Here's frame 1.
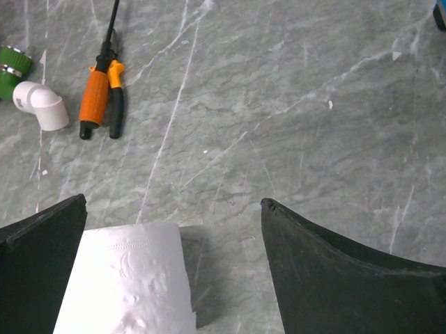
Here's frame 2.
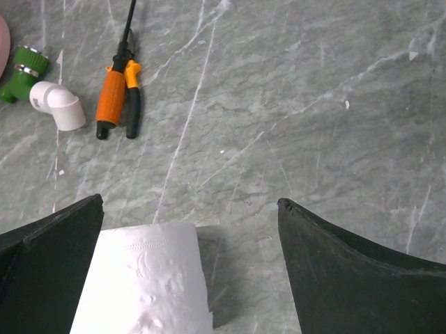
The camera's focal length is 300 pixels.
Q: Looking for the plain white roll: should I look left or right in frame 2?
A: left
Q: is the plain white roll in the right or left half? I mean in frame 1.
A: left
